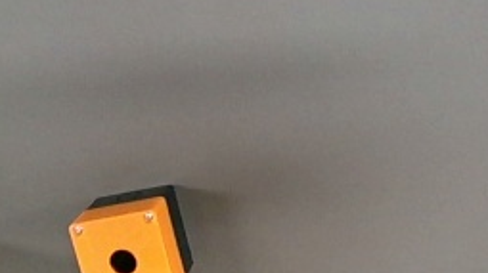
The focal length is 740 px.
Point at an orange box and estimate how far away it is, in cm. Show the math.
Location: (131, 245)
Edges: (79, 263), (185, 236)
Span in the image = √((185 - 79)² + (263 - 236)²) = 109 px
True span ≈ 8.6 cm
Distance from the camera = focal length · true span / span in the image = 740 · 8.6 / 109 = 58.4 cm
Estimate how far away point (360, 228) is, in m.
0.642
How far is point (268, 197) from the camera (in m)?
0.639
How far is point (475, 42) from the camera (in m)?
0.608
